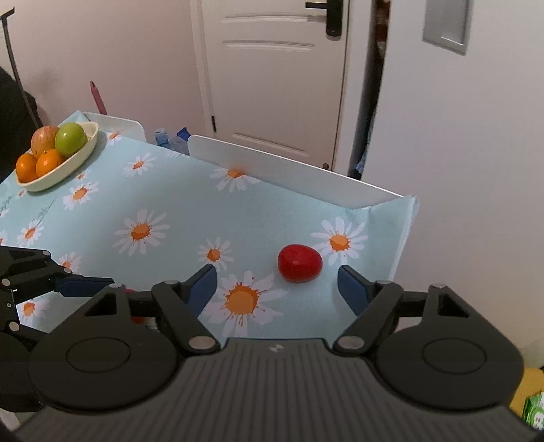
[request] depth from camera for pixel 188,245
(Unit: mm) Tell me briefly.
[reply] Pixel 188,245 is at a depth of 230mm.
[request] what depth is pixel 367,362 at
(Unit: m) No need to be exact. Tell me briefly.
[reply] The camera sees pixel 367,362 at a depth of 0.05m.
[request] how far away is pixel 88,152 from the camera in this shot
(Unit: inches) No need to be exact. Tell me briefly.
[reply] The estimated depth of pixel 88,152 from the camera is 13in.
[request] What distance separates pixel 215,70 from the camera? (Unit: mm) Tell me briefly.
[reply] Seen from the camera, pixel 215,70 lies at a depth of 1226mm.
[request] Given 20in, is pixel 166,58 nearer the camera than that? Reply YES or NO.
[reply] NO
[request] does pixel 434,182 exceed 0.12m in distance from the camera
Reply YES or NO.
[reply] YES
